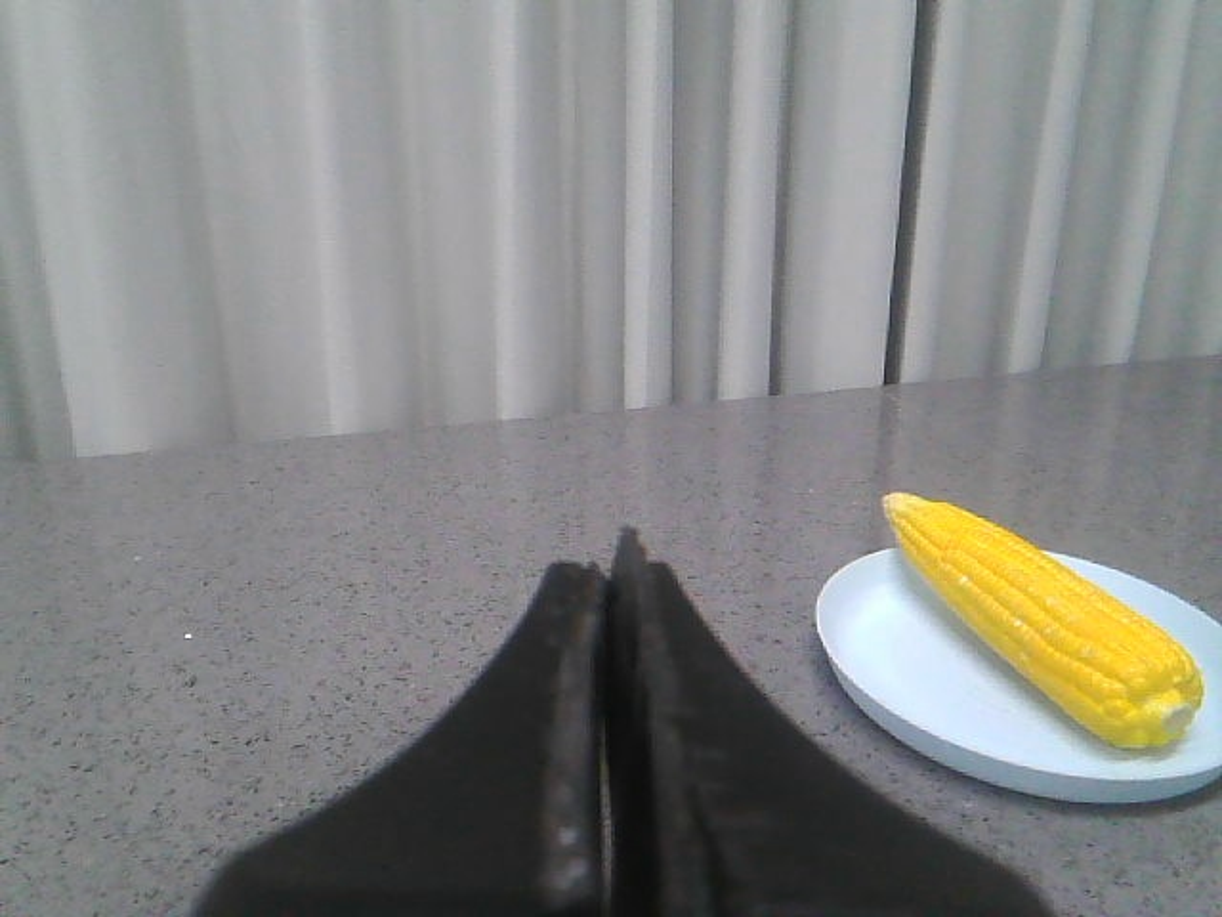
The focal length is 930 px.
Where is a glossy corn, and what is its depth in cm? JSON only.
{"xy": [1110, 667], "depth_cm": 36.7}
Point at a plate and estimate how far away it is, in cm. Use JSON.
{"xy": [909, 663], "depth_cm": 43.3}
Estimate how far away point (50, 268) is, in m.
0.66
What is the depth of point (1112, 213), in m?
0.89
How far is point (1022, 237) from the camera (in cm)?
86.4
